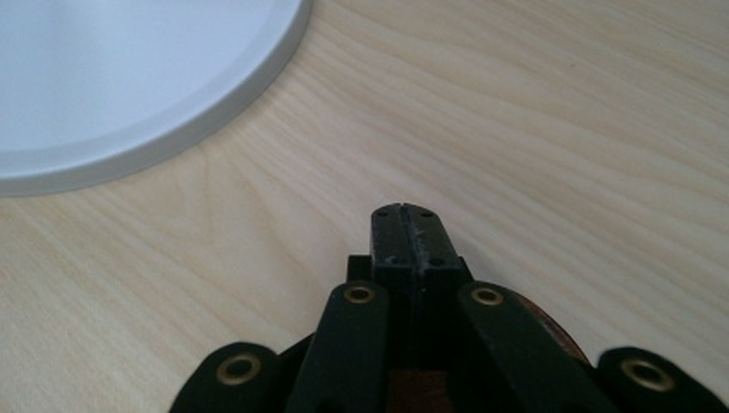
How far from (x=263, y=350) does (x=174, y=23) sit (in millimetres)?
152

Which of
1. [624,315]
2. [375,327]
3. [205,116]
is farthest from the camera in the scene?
[205,116]

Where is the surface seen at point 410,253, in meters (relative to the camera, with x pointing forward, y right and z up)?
(0.082, 0.010, -0.010)

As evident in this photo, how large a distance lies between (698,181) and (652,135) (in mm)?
23

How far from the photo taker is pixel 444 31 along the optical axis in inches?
6.57

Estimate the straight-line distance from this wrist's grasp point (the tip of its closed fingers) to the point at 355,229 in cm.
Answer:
2.1

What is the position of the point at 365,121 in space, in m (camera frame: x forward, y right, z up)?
(0.148, 0.001, 0.034)

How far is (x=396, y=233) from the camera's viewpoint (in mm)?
90

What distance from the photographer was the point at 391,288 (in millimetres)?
79

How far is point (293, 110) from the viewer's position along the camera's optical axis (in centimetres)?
15.0

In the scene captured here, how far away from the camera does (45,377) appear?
0.112 m

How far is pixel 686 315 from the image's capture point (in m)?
0.118

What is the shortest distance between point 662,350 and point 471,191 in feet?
0.248

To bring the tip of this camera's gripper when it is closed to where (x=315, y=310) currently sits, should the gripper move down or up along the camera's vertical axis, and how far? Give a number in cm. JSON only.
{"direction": "down", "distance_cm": 2.5}

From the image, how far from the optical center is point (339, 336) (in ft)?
0.200

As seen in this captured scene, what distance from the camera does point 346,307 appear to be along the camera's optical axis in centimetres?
6.9

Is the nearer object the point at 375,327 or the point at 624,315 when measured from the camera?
the point at 375,327

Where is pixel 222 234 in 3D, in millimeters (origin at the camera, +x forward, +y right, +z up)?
(129, -49, -9)

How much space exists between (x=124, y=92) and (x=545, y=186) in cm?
16.3

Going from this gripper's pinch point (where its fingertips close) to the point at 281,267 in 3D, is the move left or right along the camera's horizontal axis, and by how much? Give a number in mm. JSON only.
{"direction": "left", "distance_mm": 36}

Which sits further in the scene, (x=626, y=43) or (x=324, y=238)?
(x=626, y=43)

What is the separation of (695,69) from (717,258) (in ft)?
0.281

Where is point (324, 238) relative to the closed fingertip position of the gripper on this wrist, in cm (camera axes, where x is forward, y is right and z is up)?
(1.6, -2.2, -0.2)

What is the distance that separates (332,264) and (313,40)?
10.2 centimetres

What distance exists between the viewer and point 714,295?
0.395ft

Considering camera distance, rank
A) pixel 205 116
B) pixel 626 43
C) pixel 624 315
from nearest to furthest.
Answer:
pixel 624 315 < pixel 205 116 < pixel 626 43

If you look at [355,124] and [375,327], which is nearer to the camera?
[375,327]
